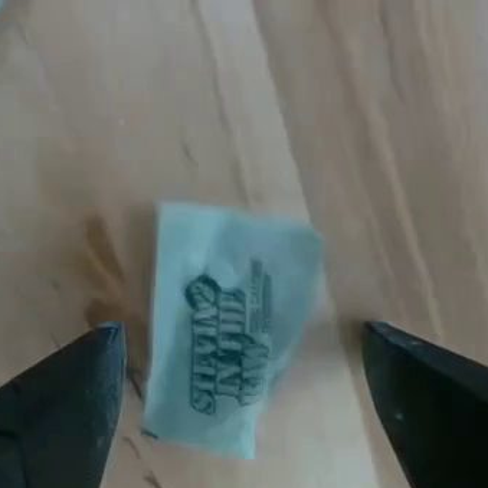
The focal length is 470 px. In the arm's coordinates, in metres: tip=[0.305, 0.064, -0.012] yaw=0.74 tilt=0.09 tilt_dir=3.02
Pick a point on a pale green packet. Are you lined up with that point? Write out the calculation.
Pale green packet: at (228, 328)
Going straight down, the gripper lands at: (250, 338)
Gap right in the image ≈ -0.005 m
Gap up in the image ≈ 0.006 m
Image right, in the arm's axes = (cos(yaw), sin(yaw)) = (cos(0.74), sin(0.74)) = (0.738, 0.674)
Image up, in the arm's axes = (-sin(yaw), cos(yaw)) = (-0.674, 0.738)
Move = gap right × image right + gap up × image up = -0.005 × (0.738, 0.674) + 0.006 × (-0.674, 0.738) = (-0.008, 0.001) m
Target = tip + move = (0.305, 0.064) + (-0.008, 0.001) = (0.297, 0.065) m
Length of the move = √((-0.008)² + 0.001²) = 0.008 m
Lined up (within 0.02 m)? 0.008 < 0.02, so yes
